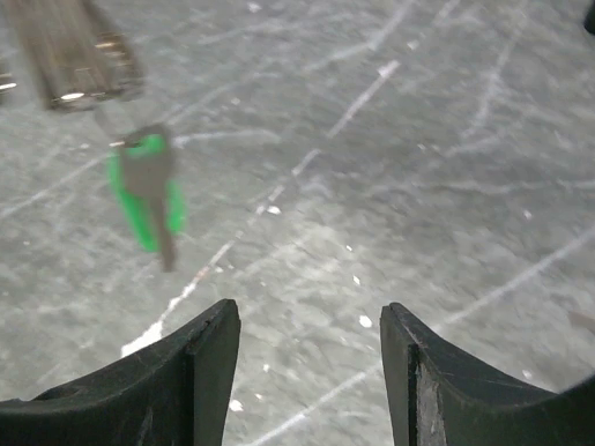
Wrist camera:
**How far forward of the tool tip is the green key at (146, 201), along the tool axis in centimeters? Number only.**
18.3

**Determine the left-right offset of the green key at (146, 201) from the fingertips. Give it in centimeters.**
left: 14.4

